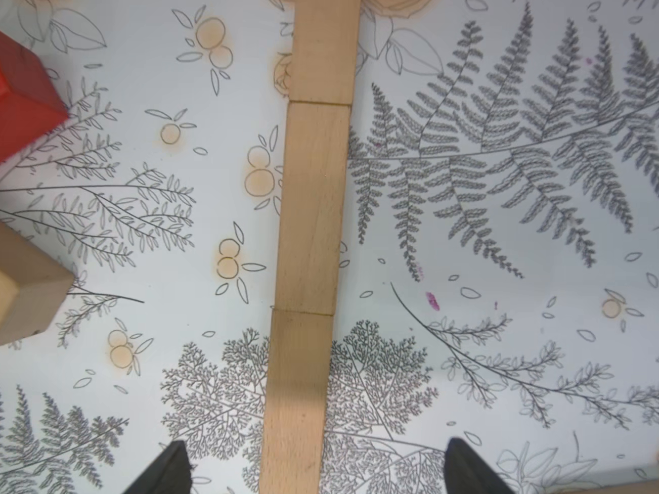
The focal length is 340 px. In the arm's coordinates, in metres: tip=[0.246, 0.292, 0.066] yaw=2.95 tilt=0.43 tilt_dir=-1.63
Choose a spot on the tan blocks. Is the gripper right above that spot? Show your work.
Tan blocks: at (316, 206)
Spot straight below the gripper: (320, 395)
Offset right in the image ≈ -0.001 m
Offset up in the image ≈ 0.070 m
Image right, in the arm's axes = (cos(yaw), sin(yaw)) = (cos(2.95), sin(2.95)) = (-0.982, 0.190)
Image up, in the arm's axes = (-sin(yaw), cos(yaw)) = (-0.190, -0.982)
Move = offset right × image right + offset up × image up = -0.001 × (-0.982, 0.190) + 0.070 × (-0.190, -0.982) = (-0.012, -0.069) m
Target = tip + move = (0.246, 0.292) + (-0.012, -0.069) = (0.234, 0.223) m
Distance to move = √((-0.012)² + (-0.069)²) = 0.070 m
Lined up (within 0.02 m)? 0.070 ≥ 0.02, so no
